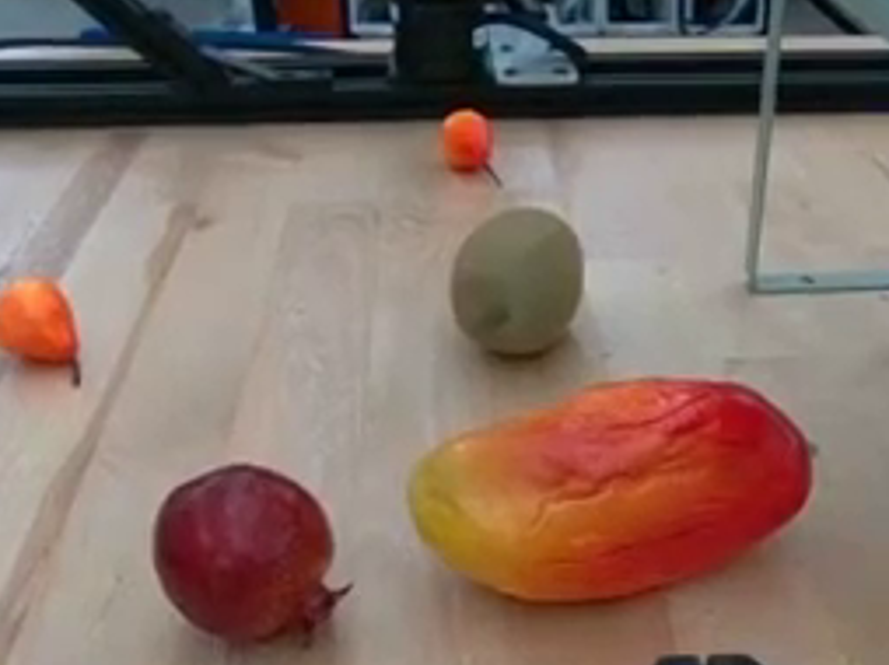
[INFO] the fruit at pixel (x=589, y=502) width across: 2.4in
